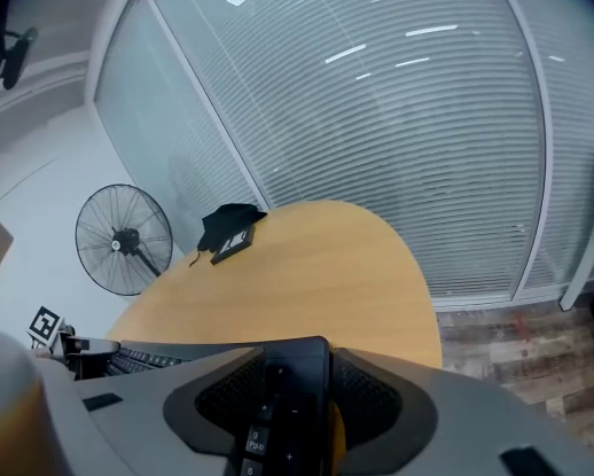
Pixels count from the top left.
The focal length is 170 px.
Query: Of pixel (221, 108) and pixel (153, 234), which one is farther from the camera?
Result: pixel (153, 234)
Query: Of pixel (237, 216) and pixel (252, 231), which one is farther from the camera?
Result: pixel (237, 216)
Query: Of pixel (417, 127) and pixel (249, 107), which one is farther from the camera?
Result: pixel (249, 107)
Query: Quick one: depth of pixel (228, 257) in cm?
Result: 39.7 centimeters
